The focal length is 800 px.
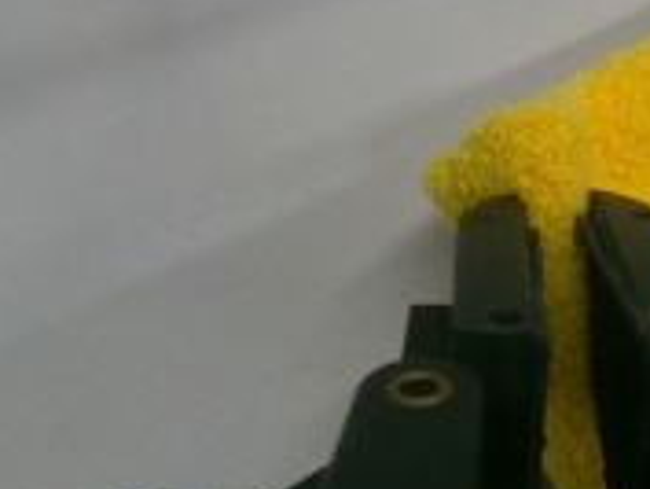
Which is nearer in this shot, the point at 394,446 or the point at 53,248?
the point at 394,446

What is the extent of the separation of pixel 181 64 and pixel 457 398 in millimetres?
97

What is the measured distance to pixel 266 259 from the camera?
0.13m

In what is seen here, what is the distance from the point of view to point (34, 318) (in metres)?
0.13

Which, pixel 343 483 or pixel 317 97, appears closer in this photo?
pixel 343 483

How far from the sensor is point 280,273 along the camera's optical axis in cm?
13.2

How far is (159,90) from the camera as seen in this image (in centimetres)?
14.4

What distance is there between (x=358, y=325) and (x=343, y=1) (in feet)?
0.21

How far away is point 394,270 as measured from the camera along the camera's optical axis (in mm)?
133

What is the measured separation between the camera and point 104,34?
148mm

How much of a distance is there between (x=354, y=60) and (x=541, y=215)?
0.216 feet

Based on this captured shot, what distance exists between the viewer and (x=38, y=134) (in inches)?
5.51

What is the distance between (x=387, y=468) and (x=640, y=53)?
9.2 centimetres

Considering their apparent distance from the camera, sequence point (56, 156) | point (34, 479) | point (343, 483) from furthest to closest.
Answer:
point (56, 156) → point (34, 479) → point (343, 483)

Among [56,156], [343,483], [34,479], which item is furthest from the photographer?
[56,156]

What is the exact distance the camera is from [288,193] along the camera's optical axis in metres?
0.14

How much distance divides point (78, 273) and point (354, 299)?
0.137ft

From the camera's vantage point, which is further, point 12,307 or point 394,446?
point 12,307

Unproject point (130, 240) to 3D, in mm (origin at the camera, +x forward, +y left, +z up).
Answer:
(133, 30, 1)

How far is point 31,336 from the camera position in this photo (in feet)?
0.41

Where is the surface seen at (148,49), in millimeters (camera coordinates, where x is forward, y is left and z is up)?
(148, 30, 35)

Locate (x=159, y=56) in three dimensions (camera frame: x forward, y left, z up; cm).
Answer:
(14.7, 2.8, 3.3)

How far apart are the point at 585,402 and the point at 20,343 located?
8.2 cm
